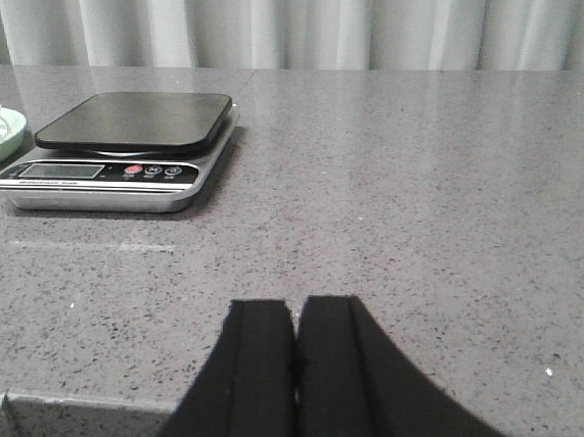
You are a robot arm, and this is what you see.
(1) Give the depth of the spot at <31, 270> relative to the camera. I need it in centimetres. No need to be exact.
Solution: The spot at <31, 270> is at a depth of 29 centimetres.
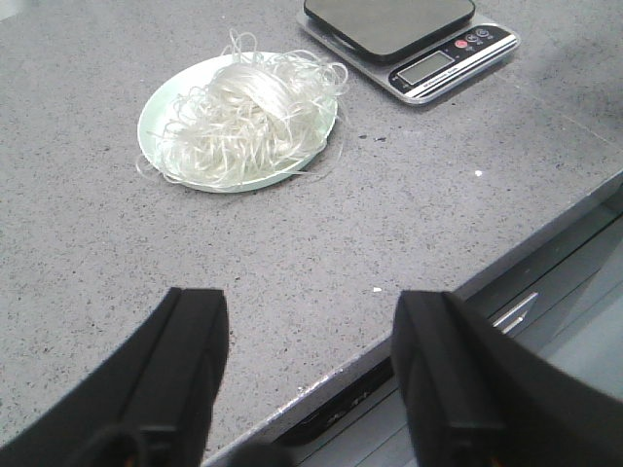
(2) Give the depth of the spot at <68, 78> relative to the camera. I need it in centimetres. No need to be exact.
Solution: The spot at <68, 78> is at a depth of 53 centimetres.
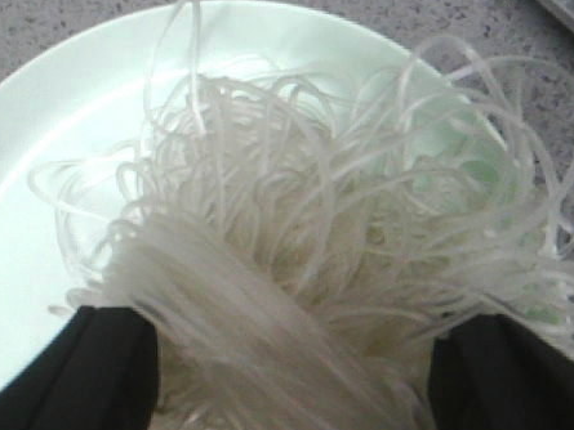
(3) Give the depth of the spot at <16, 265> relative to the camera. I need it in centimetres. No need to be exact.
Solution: The spot at <16, 265> is at a depth of 19 centimetres.
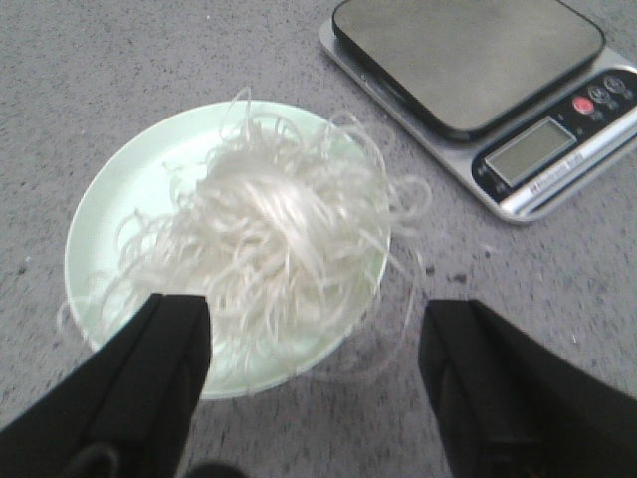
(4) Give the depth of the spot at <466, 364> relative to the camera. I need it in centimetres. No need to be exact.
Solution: The spot at <466, 364> is at a depth of 9 centimetres.
